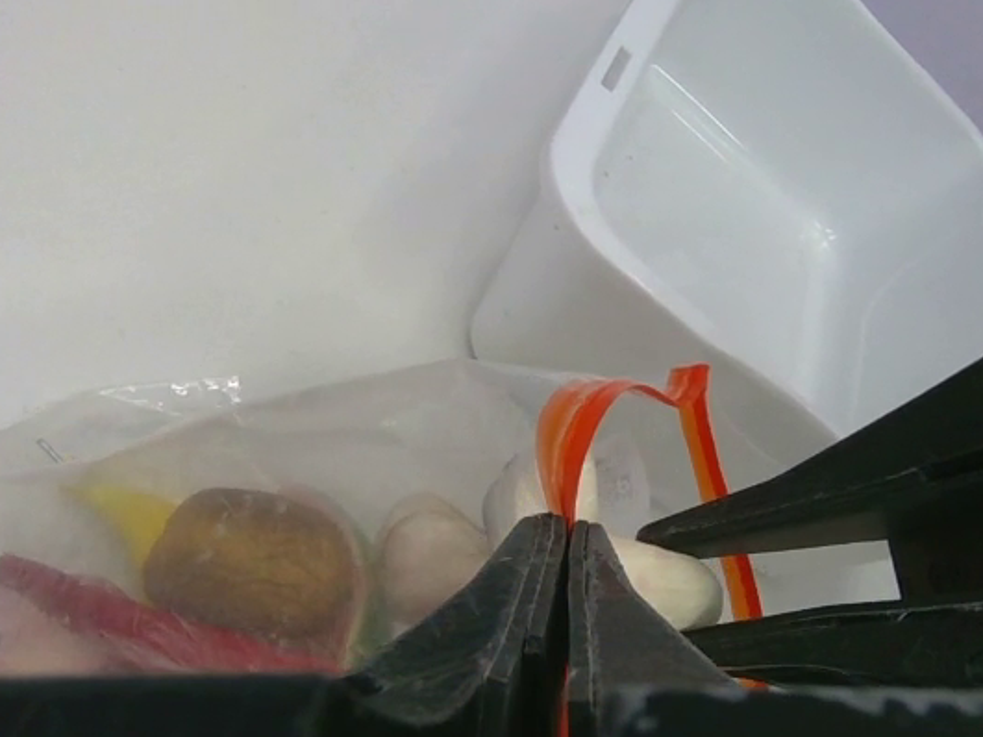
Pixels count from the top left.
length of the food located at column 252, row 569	78 mm.
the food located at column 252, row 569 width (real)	54 mm.
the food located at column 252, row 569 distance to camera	289 mm.
